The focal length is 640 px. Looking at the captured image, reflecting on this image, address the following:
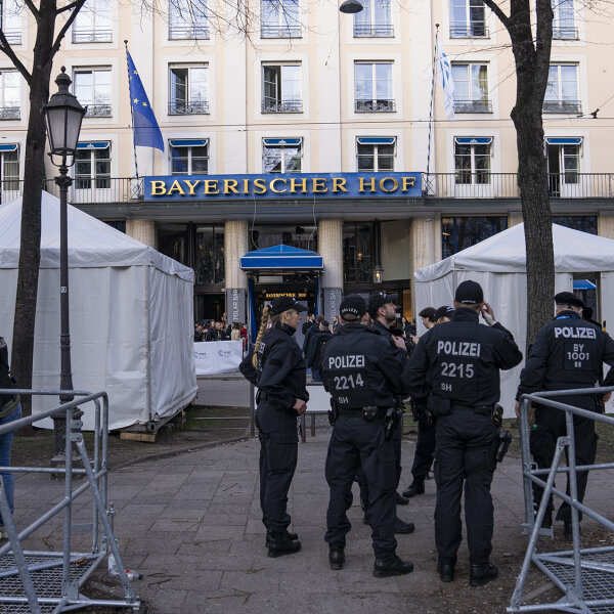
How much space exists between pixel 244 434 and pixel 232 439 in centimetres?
56

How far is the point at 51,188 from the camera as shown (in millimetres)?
25281

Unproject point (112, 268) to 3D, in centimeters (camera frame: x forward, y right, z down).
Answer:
(928, -282, -56)

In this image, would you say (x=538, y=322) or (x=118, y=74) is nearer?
(x=538, y=322)

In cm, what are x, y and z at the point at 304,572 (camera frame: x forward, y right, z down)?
(463, -2, 192)

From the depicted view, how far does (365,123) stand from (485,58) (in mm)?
5560

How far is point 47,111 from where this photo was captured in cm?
787

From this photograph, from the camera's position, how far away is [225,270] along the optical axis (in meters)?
26.4

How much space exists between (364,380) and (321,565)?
1.43 meters

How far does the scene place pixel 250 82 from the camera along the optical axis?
26.0 metres

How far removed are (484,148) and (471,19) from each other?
5.37 metres

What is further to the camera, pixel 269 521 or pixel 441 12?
pixel 441 12

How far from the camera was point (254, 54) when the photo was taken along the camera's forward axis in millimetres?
25953

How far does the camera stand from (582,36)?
2608 centimetres

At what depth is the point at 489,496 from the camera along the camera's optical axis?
174 inches

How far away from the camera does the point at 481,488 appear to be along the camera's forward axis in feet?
14.4

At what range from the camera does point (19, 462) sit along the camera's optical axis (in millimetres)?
7977

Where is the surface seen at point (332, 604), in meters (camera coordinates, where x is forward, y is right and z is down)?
(4.12, 0.16, 1.91)

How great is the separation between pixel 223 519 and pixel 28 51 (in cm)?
2509

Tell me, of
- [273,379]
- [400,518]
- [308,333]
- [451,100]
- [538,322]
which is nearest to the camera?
[273,379]

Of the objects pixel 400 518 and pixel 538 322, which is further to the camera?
pixel 538 322

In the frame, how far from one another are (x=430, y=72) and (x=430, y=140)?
2823mm

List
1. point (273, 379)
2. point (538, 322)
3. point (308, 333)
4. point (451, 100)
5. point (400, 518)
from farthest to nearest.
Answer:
point (451, 100) → point (308, 333) → point (538, 322) → point (400, 518) → point (273, 379)
